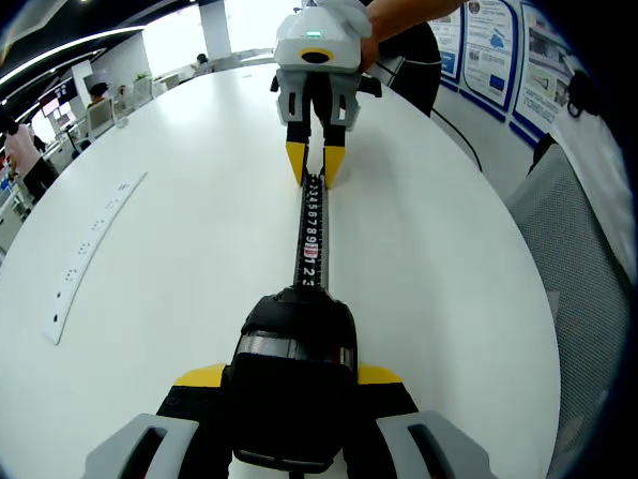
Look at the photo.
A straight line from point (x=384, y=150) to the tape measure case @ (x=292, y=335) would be 13.0 inches long.
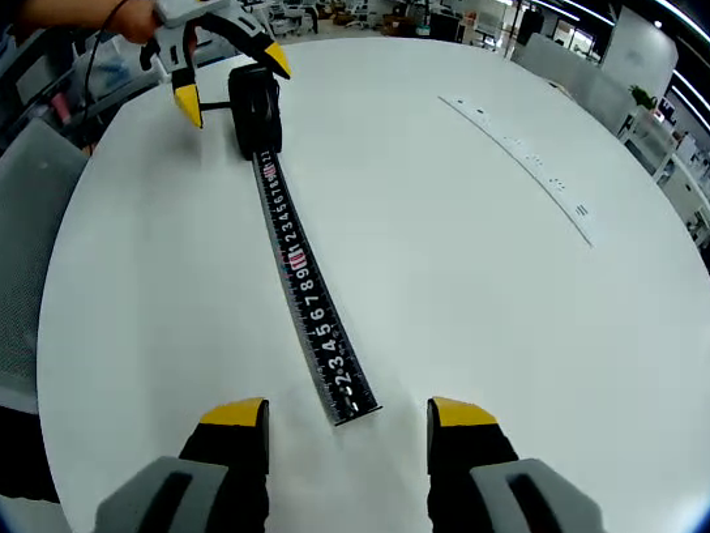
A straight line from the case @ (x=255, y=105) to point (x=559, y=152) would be 16.4 inches long.
